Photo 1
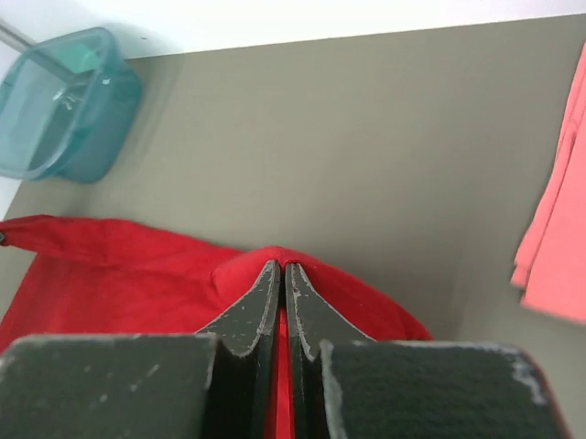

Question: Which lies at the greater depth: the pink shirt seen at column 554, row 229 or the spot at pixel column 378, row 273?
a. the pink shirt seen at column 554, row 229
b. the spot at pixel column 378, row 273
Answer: b.

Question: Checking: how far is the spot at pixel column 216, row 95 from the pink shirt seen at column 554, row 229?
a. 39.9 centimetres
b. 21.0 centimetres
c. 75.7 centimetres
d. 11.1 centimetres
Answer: a.

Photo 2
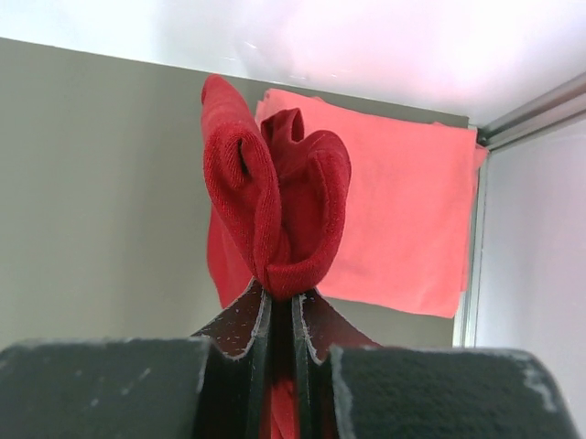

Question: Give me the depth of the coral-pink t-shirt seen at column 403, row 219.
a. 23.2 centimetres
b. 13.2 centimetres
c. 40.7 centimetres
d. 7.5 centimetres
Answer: c.

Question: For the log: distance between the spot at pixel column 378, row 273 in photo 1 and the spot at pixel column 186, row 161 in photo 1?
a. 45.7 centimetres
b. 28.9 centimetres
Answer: b.

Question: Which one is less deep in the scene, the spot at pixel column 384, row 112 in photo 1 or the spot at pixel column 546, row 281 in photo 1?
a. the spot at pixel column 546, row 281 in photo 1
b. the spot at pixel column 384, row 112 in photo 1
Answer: a.

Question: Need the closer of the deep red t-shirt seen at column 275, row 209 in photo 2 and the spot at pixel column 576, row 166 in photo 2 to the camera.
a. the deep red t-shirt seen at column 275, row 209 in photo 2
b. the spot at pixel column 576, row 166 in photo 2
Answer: a.

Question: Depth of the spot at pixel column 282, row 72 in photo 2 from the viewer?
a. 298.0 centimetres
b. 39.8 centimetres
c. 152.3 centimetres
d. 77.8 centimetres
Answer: b.

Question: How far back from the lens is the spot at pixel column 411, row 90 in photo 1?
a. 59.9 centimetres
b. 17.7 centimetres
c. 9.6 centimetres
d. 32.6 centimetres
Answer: d.

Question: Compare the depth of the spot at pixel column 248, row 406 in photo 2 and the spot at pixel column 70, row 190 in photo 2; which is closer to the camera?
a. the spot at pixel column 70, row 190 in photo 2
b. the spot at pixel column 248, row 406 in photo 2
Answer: b.

